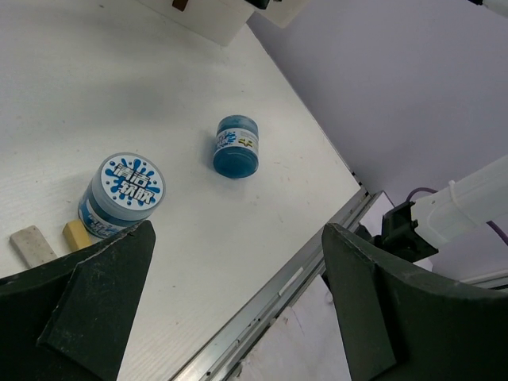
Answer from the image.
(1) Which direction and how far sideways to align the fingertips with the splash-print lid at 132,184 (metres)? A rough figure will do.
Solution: From here, 0.10 metres to the left.
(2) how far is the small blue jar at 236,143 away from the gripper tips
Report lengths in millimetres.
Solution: I'd put it at 287 millimetres.
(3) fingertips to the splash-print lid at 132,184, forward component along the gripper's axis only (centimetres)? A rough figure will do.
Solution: That'd be 10 centimetres.
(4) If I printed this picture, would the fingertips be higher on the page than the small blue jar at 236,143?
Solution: No.
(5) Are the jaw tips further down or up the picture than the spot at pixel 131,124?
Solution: The jaw tips are further down in the picture.
